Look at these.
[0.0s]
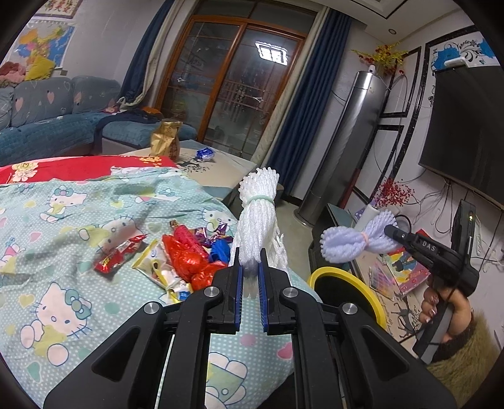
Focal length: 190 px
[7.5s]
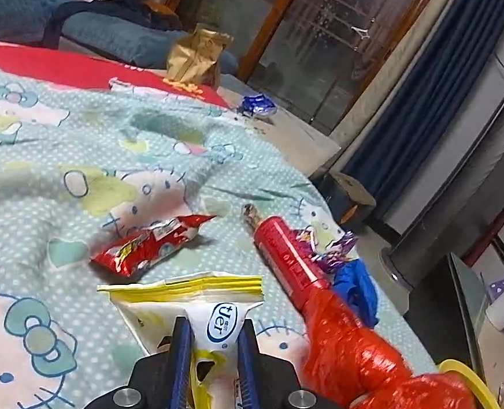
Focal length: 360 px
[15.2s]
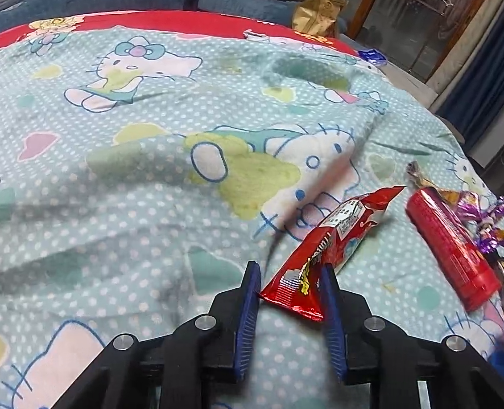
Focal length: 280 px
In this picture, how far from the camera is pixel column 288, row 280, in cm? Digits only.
11.2

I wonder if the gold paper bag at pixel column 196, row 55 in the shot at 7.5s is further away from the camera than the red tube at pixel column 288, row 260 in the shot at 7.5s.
yes

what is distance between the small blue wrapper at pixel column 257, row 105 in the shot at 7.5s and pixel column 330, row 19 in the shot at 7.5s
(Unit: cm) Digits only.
140.8

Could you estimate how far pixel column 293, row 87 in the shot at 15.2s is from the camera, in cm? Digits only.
23.8

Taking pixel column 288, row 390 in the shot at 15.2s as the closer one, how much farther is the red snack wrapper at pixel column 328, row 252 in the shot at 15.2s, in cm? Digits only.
3.3

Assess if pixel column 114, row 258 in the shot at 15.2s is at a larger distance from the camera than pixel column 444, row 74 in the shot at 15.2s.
no

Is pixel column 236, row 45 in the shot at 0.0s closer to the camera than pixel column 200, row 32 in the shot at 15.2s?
no

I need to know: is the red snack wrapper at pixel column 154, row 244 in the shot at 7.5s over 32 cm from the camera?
no

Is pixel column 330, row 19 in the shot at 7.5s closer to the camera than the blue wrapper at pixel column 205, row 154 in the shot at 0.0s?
no

